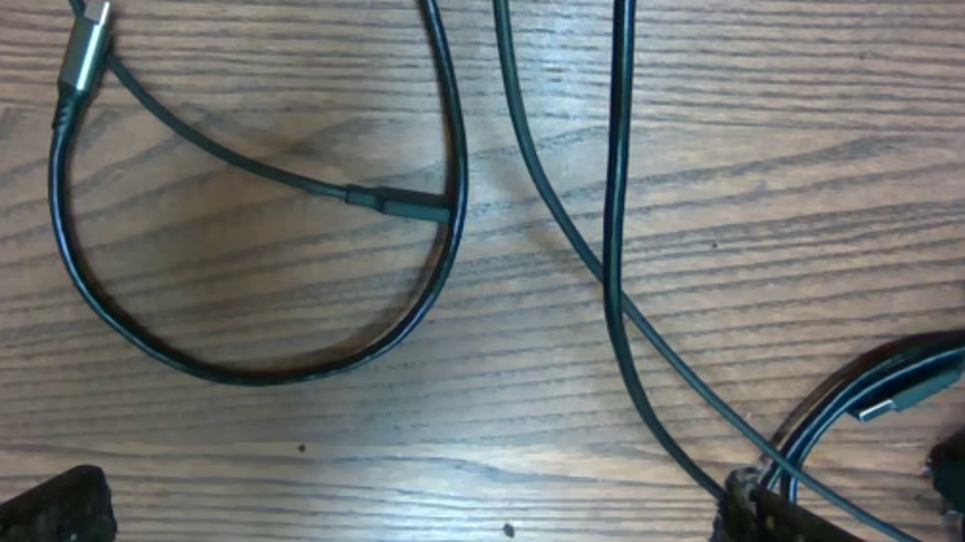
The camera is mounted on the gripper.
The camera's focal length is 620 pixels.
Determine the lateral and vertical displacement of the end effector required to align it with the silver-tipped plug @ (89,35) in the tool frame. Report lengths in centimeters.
Left: 10.2 cm and up: 5.8 cm.
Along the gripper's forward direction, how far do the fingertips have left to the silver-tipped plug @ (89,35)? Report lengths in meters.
~0.134 m.
